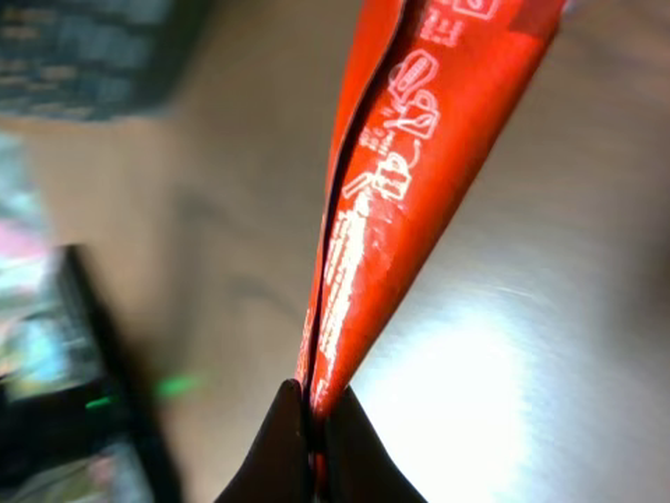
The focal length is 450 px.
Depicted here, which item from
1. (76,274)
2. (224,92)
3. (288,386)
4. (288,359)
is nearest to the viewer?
(288,386)

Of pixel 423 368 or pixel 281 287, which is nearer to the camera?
pixel 423 368

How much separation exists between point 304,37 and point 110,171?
0.268 meters

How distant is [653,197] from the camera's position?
0.166 metres

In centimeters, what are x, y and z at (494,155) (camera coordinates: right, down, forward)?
(6.9, -4.2, 20.2)

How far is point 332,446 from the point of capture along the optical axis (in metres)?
0.067

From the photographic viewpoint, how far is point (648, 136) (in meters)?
0.168

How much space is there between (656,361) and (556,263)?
0.152ft

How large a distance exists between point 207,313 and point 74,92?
0.629 ft

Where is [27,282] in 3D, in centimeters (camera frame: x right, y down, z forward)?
(-69.4, 7.1, 97.1)

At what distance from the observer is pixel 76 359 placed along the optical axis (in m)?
0.423

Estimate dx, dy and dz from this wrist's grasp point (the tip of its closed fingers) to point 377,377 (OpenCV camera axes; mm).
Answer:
(28, 31, 141)

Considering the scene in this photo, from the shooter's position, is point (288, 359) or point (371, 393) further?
point (288, 359)

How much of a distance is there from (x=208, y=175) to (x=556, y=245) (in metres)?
0.240

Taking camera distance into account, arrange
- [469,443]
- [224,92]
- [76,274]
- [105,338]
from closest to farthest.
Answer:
[469,443]
[224,92]
[105,338]
[76,274]

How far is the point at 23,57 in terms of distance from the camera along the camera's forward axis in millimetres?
284

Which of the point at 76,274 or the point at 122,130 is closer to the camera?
the point at 122,130

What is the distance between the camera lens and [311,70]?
10.62 inches

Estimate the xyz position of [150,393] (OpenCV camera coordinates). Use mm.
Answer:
(-160, 123, 381)

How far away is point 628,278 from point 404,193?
138 mm

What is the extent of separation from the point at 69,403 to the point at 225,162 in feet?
0.812

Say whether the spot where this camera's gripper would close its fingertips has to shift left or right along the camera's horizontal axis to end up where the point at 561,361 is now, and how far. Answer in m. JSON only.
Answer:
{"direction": "right", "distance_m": 0.095}

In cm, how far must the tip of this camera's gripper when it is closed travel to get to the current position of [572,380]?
13.1

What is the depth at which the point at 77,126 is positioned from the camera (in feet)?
1.629

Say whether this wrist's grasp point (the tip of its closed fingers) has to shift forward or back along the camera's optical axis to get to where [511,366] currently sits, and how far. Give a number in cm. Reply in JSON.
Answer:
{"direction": "forward", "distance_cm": 10.0}

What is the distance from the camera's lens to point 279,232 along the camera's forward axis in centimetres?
28.4

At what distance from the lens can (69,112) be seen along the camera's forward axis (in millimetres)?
333
